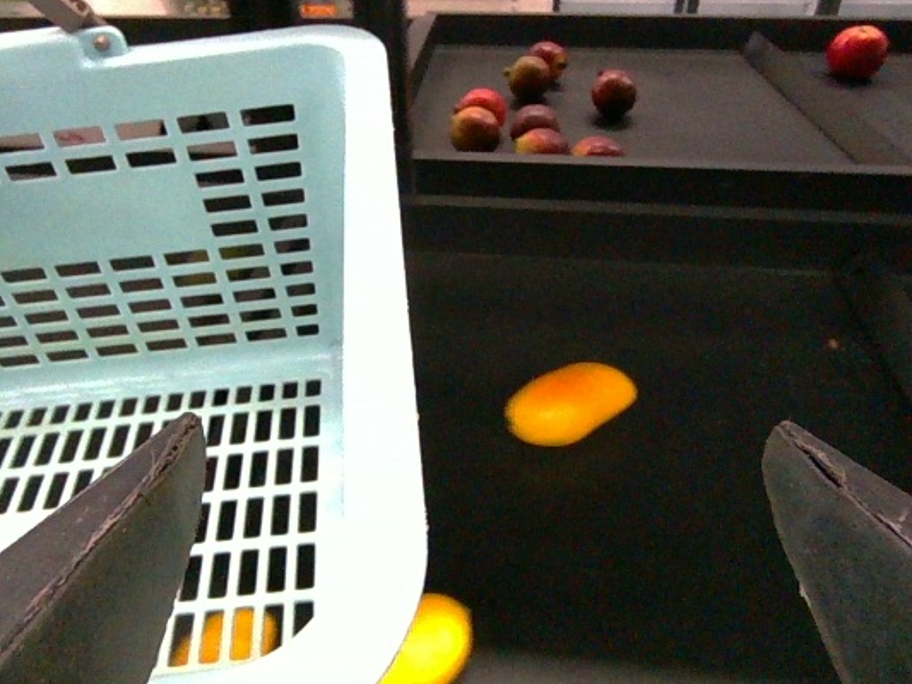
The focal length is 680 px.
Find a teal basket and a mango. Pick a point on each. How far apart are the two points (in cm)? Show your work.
Teal basket: pixel (139, 214), depth ~ 34.1 cm
Mango: pixel (572, 400), depth ~ 53.2 cm
Difference across the image ~ 28.6 cm
Depth difference = 53.2 - 34.1 = 19.1 cm
Total distance = sqrt(difference across the image**2 + depth difference**2) = sqrt(28.6**2 + 19.1**2) = 34.4 cm
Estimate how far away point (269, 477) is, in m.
0.355
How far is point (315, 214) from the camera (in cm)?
34.4
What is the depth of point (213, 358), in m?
0.399
